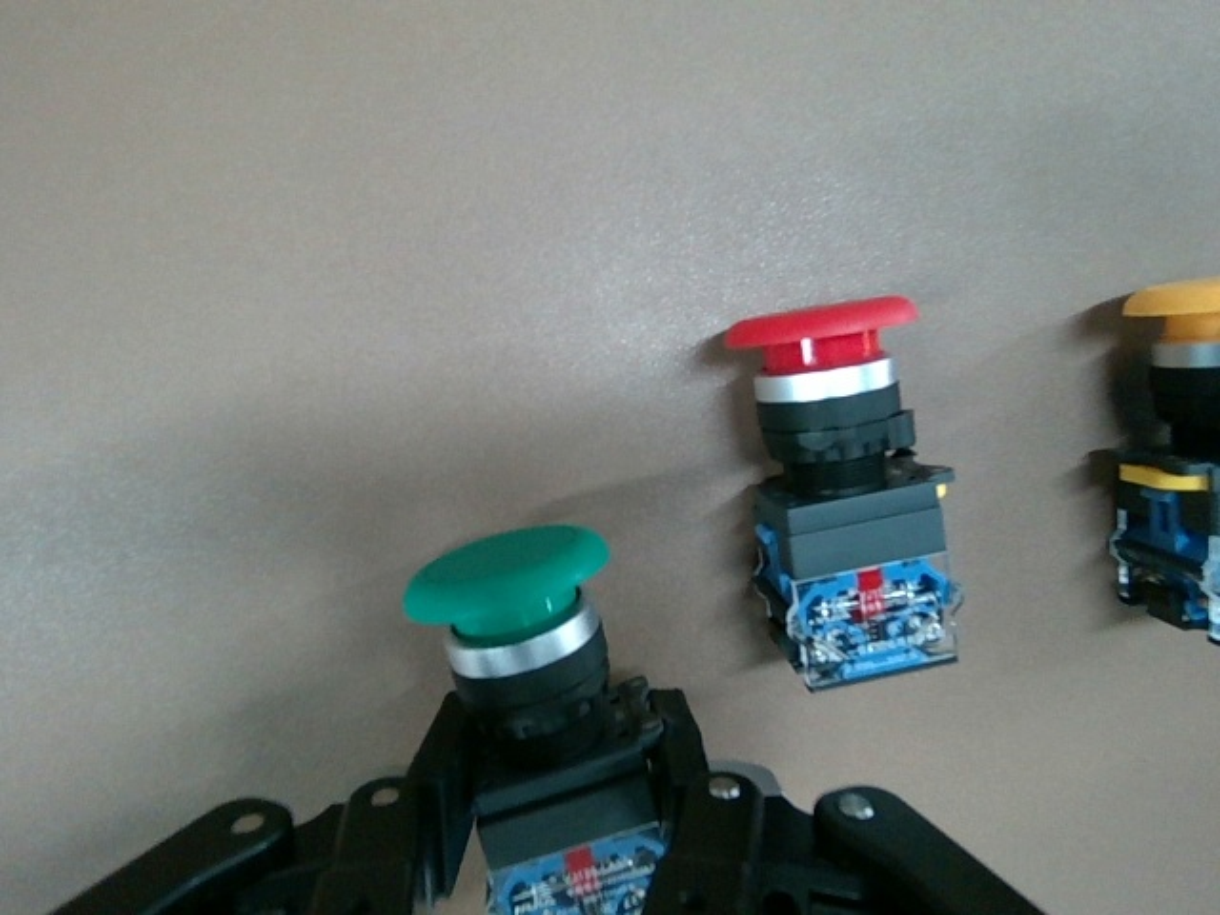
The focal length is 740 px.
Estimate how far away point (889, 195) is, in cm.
16.8
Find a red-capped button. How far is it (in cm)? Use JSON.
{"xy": [824, 334], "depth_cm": 13.6}
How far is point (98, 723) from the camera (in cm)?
16.7
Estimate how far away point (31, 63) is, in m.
0.153
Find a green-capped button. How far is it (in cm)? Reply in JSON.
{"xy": [502, 589], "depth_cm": 13.3}
